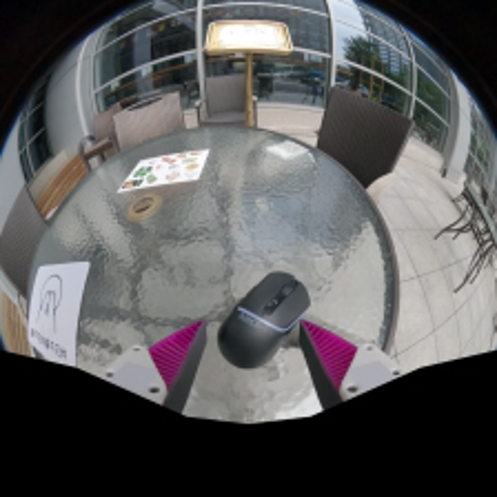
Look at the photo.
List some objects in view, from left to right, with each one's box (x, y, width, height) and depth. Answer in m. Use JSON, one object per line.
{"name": "brown wicker chair", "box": [113, 91, 73, 60], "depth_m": 0.947}
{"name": "paper with colorful pictures", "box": [118, 149, 91, 44], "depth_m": 0.412}
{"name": "black metal chair", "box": [195, 73, 62, 53], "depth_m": 1.784}
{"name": "black metal chair", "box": [317, 87, 96, 102], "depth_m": 0.738}

